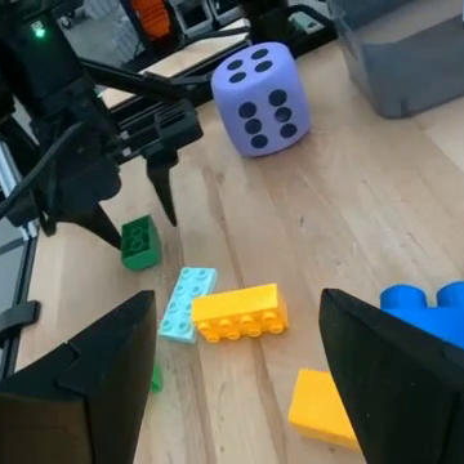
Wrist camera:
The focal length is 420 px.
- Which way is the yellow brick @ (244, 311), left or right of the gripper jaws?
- right
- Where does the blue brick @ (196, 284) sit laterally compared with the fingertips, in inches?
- left by 0.4in
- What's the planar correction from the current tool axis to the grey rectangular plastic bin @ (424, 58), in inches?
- right by 6.8in and up by 2.8in
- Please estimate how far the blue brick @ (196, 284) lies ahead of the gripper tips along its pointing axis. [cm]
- about 21.3cm
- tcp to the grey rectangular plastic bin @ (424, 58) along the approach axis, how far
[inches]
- about 10.4in
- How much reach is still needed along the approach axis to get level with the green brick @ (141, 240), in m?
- about 0.266m
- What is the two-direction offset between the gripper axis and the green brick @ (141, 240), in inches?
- left by 2.5in and down by 3.4in
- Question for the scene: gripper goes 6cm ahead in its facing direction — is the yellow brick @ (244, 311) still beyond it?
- yes
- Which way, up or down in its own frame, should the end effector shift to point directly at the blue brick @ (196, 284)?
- down
